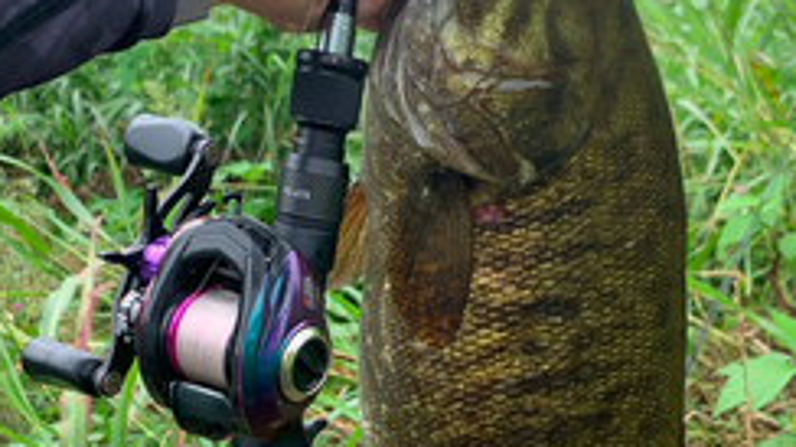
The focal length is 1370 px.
distance the spot at (663, 220) and the baitcasting reel at (203, 305) -> 0.157 m
Report the depth value at the baitcasting reel at (203, 305). -> 0.462 m
What's the distance to the spot at (546, 429) from the camera position? -> 0.459 m
Distance of the spot at (11, 47) from the lens? -> 0.489 m
From where this photo was taken, how far away is the spot at (663, 220)? -> 0.458 m
Checking: how far is the spot at (549, 292) from my camera right now? -> 0.457 m
